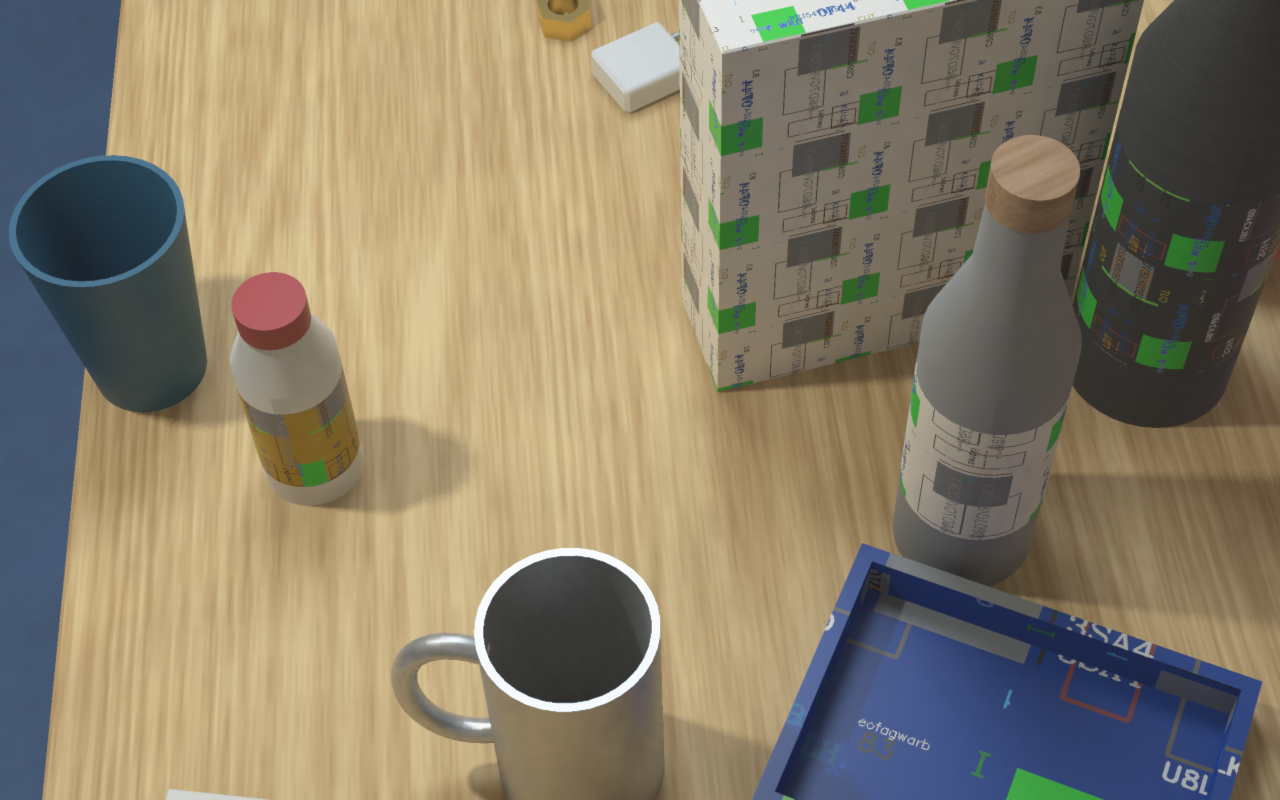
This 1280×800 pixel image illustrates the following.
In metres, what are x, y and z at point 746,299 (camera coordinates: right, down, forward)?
(0.046, -0.043, 0.857)

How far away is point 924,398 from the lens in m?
0.76

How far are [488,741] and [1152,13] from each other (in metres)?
0.54

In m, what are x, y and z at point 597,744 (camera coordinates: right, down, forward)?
(-0.015, 0.124, 0.712)

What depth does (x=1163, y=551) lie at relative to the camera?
2.796 feet

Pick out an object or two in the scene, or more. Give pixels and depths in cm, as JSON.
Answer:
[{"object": "bottle", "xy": [993, 376], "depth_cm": 72.7}, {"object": "mug", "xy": [558, 656], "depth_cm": 78.5}]

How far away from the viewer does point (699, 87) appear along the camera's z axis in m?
0.79

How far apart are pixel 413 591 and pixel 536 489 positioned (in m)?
0.07

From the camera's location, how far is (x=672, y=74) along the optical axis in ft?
3.30

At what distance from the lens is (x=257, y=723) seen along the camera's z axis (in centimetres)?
81.4

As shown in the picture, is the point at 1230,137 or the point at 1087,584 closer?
the point at 1230,137

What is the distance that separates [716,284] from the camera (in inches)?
33.41

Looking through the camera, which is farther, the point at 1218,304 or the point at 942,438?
the point at 1218,304

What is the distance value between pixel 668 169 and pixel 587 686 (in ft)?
0.97

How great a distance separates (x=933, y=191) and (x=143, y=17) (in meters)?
0.47

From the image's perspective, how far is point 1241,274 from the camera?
807mm

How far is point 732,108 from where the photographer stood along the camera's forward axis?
2.490ft

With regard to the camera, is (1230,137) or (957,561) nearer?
(1230,137)
